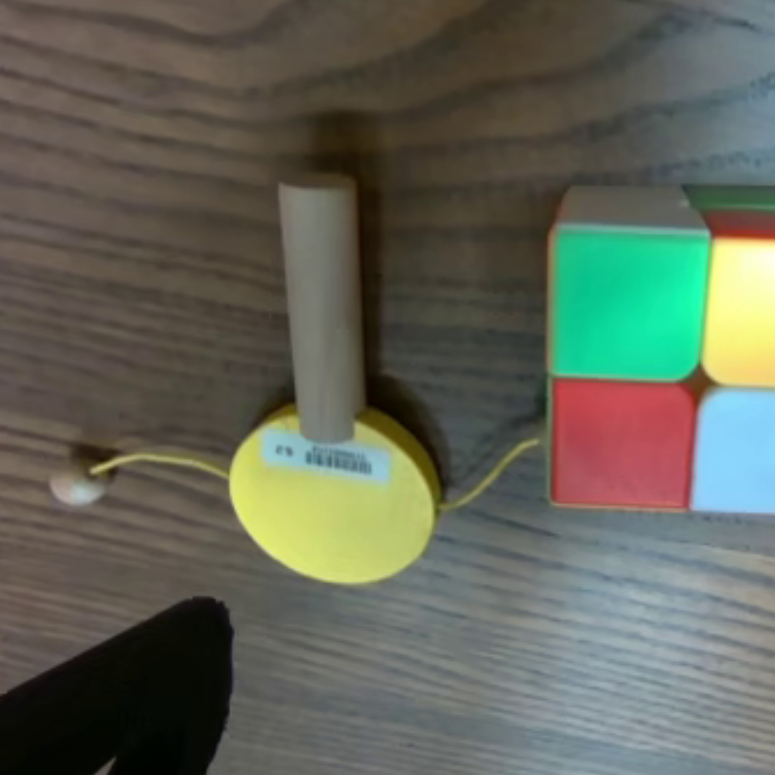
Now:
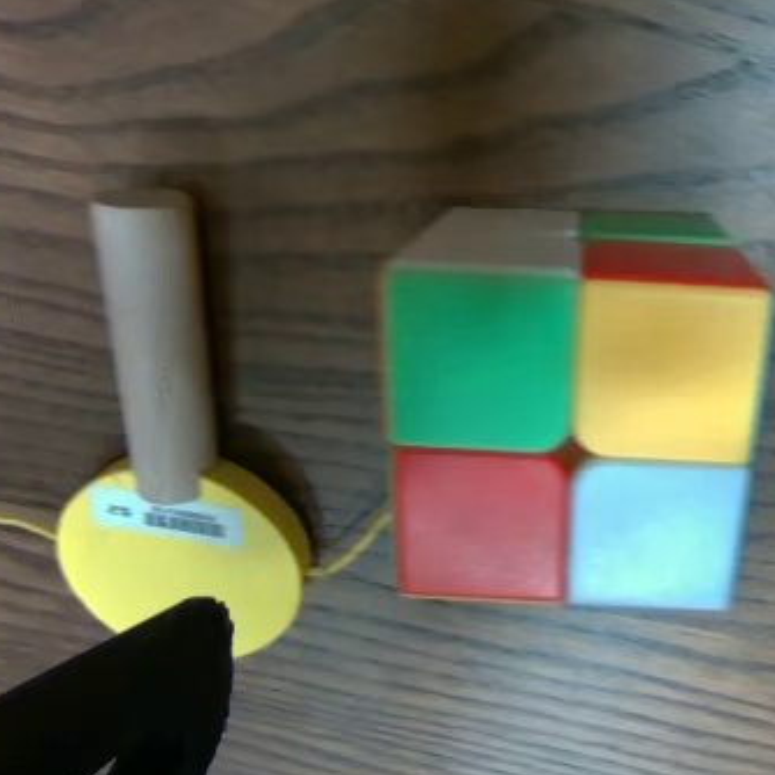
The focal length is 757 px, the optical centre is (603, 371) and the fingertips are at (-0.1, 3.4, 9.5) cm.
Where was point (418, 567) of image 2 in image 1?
[567, 480]
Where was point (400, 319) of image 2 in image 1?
[562, 272]
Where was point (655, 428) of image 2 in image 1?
[769, 360]
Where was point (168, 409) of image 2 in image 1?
[331, 361]
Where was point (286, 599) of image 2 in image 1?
[420, 529]
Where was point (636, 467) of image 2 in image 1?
[753, 393]
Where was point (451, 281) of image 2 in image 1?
[605, 240]
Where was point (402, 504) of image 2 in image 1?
[557, 426]
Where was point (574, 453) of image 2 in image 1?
[701, 382]
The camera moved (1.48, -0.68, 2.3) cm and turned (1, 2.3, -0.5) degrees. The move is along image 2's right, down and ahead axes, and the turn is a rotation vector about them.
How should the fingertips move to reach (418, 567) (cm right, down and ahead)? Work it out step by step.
Match in image 1: (567, 480)
Lens distortion: small
Without the rotation = (567, 480) rotated by (-1, -2.3, 0.5) degrees = (535, 493)
Parallax in x = 535 - 418 = 117 px
Pixels from centre = 535 - 603 = -68 px
Depth = (focal length * move right - pixels from centre * move ahead) / parallax = (757 * 1.48 - (-68) * 2.3) / 117 = (1120.36 - (-156.4)) / 117 = 1276.76 / 117 = 10.9 cm
Right of the camera = (x - centre x) * depth / focal length = (418 - 603) * 10.9 / 757 = -2.7 cm
Down from the camera = (y - centre y) * depth / focal length = (567 - 371) * 10.9 / 757 = 2.8 cm
Offset = (right, down, depth) - fingertips = (-2.7, 2.8, 10.9) - (-0.1, 3.4, 9.5) = (-2.6, -0.6, 1.4) cm
Would closing now pinch that exact spot? maybe
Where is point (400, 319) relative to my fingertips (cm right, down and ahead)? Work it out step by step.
Match in image 1: (562, 272)
Lens distortion: small
Without the rotation = (562, 272) rotated by (-1, -2.3, 0.5) degrees = (532, 285)
Parallax in x = 532 - 400 = 132 px
Pixels from centre = 532 - 603 = -71 px
Depth = (focal length * move right - pixels from centre * move ahead) / parallax = (757 * 1.48 - (-71) * 2.3) / 132 = (1120.36 - (-163.3)) / 132 = 1283.66 / 132 = 9.7 cm
Right of the camera = (x - centre x) * depth / focal length = (400 - 603) * 9.7 / 757 = -2.6 cm
Down from the camera = (y - centre y) * depth / focal length = (319 - 371) * 9.7 / 757 = -0.7 cm
Offset = (right, down, depth) - fingertips = (-2.6, -0.7, 9.7) - (-0.1, 3.4, 9.5) = (-2.5, -4.1, 0.2) cm
Would closing now pinch that exact spot? no
